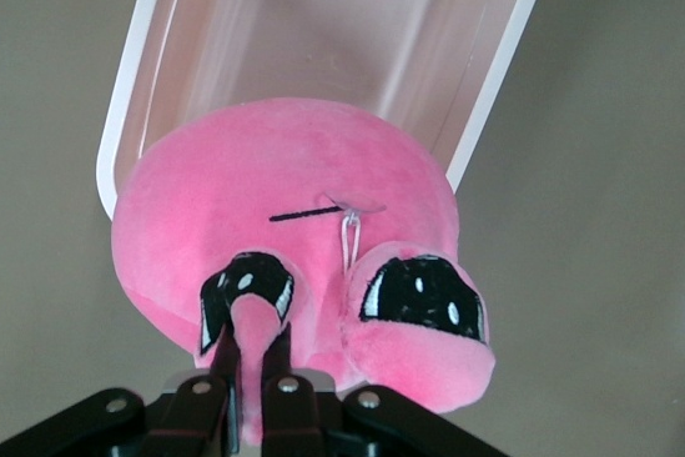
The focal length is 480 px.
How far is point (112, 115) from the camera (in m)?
0.309
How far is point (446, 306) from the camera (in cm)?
17.1
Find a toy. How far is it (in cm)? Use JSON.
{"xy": [298, 206], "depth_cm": 20.0}
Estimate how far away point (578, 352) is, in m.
0.510
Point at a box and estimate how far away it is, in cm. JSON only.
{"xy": [136, 108], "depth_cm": 32.0}
